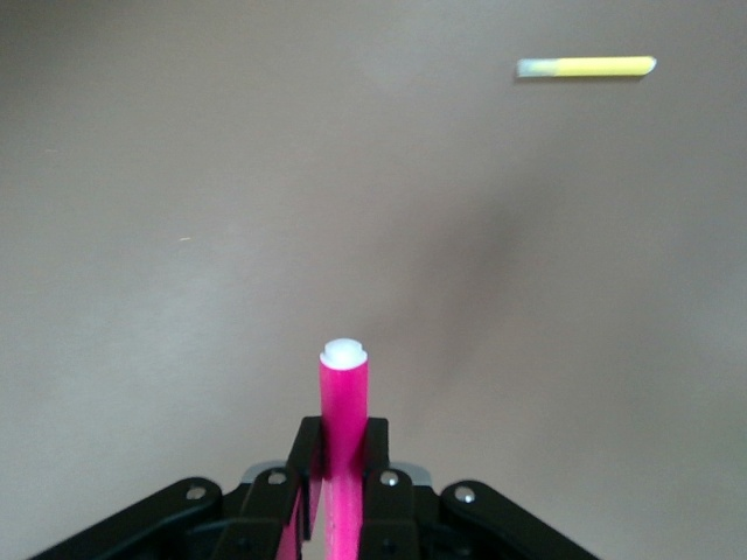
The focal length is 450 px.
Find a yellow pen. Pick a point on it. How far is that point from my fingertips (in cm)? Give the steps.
Where the fingertips would meet: pixel (346, 446), depth ≈ 16.4 cm
Yellow pen: pixel (586, 65), depth ≈ 42.1 cm
Forward = object depth - fingertip depth = 42.1 - 16.4 = 25.7 cm
Right of the fingertips ≈ 20.9 cm
Down from the fingertips ≈ -26.3 cm
Straight-line distance = √(forward² + right² + down²) = √(25.7² + 20.9² + (-26.3)²) = 42.3 cm
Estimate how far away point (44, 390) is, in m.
0.401
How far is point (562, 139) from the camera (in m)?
0.434
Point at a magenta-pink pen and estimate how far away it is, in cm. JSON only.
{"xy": [342, 401], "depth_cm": 14.2}
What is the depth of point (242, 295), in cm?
41.3
